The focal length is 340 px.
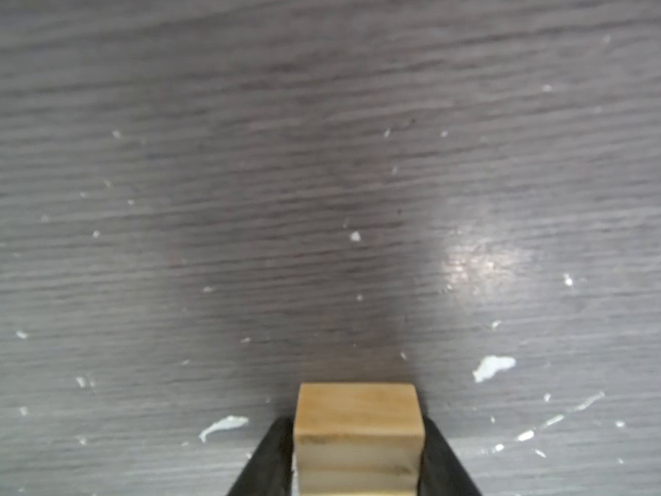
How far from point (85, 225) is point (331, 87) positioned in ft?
0.19

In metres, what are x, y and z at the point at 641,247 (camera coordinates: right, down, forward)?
(0.069, 0.000, 0.070)

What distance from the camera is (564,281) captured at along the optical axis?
0.244ft

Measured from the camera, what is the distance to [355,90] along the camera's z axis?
0.06 meters

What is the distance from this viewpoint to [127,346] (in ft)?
0.28

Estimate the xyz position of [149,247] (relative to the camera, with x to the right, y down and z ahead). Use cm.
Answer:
(-3.9, 0.0, 7.5)

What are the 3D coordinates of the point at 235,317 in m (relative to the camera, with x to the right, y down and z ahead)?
(-0.022, 0.015, 0.081)

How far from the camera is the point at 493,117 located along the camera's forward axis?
61 millimetres

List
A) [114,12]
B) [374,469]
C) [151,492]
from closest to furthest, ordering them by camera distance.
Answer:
[114,12], [374,469], [151,492]

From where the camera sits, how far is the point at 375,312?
80 mm

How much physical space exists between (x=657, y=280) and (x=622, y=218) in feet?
0.06

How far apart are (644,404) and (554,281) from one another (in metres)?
0.05

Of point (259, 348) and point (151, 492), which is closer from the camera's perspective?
point (259, 348)

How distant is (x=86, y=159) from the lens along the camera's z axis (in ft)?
0.22

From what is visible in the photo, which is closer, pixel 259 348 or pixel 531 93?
pixel 531 93

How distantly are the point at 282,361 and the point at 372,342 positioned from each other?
0.92 inches

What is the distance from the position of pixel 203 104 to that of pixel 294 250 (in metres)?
0.03

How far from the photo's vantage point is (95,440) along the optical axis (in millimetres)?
100

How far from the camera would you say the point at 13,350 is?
3.44 inches

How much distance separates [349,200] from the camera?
6.9 cm

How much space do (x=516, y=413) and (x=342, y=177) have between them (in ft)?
0.26

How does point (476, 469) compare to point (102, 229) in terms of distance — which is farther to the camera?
point (476, 469)

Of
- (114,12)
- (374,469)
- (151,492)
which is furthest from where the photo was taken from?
(151,492)
